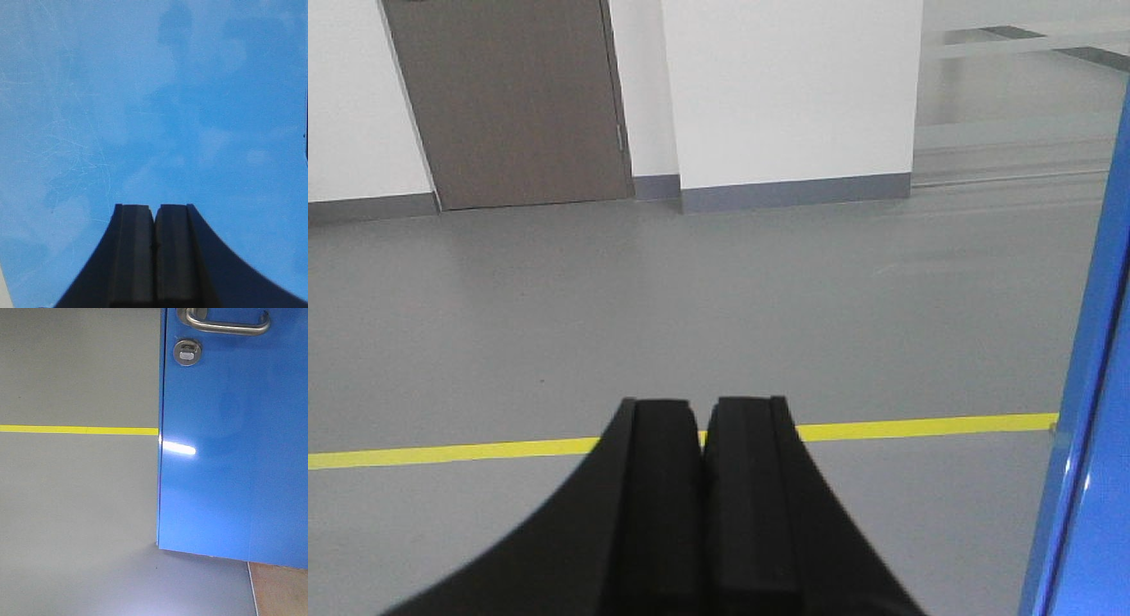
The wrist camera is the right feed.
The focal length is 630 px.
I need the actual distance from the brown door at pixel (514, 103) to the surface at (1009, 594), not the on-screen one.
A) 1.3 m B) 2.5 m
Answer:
B
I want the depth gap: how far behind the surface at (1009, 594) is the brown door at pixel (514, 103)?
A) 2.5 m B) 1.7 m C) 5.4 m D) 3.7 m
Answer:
B
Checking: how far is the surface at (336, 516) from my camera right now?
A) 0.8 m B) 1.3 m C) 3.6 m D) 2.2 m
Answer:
B
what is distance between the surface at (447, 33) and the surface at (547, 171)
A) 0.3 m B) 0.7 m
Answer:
B
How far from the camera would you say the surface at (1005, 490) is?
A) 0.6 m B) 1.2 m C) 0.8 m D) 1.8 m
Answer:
B
